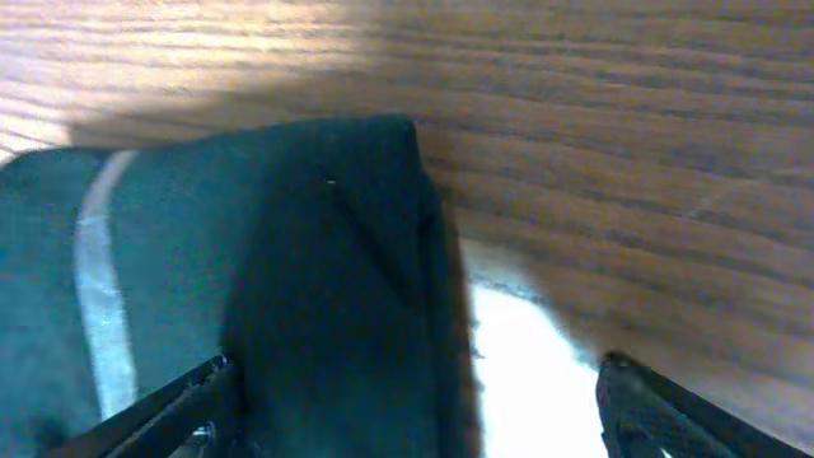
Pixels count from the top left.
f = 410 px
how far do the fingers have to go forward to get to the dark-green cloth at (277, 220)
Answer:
Estimated 1.1 cm.
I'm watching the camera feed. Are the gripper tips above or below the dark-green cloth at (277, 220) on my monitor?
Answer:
The gripper tips appear below the dark-green cloth at (277, 220) in the frame.
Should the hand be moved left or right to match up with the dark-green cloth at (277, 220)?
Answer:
For the dark-green cloth at (277, 220), it's left.
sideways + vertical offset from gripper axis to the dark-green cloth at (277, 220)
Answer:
You'd move 2.8 cm to the left and 3.4 cm up.
